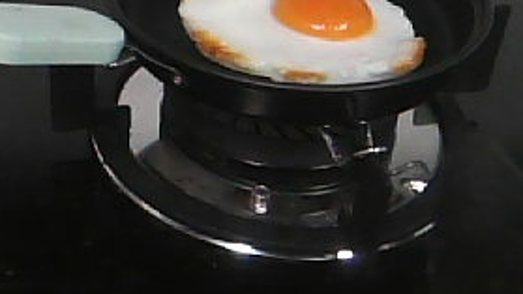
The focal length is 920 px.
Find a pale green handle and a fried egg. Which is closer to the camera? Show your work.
Pale green handle: at (0, 32), depth ≈ 26.0 cm
Fried egg: at (276, 21), depth ≈ 39.4 cm
Compare the depths: 26.0 < 39.4
Closer: pale green handle
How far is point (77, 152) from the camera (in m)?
0.431
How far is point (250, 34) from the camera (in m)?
0.387
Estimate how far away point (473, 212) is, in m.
0.096
